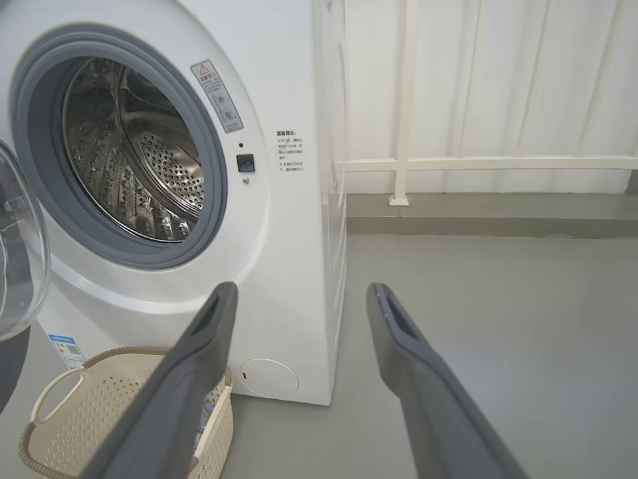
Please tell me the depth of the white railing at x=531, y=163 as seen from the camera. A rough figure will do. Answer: 1106 mm.
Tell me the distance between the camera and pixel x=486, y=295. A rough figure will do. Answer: 871 mm.
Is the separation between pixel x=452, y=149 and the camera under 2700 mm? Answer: Yes.
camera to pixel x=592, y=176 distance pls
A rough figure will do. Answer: 1212 mm.
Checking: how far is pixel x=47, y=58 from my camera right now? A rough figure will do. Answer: 358 mm.
